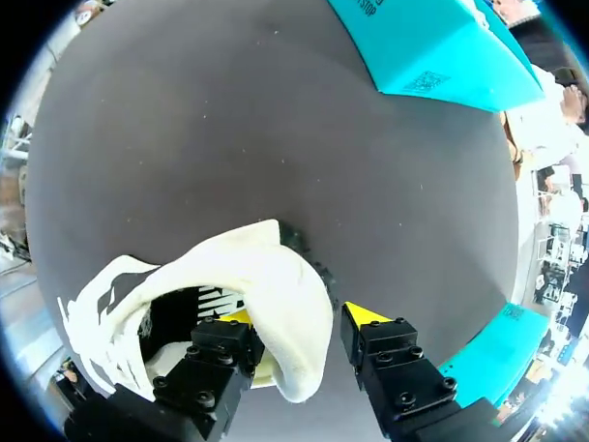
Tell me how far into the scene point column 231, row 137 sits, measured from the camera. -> 15.8 centimetres.
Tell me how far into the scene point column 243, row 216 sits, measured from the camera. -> 16.4 centimetres.
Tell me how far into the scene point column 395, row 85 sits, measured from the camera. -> 15.0 centimetres.
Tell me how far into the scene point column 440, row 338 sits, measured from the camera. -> 20.4 centimetres.
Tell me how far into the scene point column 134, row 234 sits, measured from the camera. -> 15.1 centimetres.
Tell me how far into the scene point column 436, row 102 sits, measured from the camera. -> 18.1 centimetres.
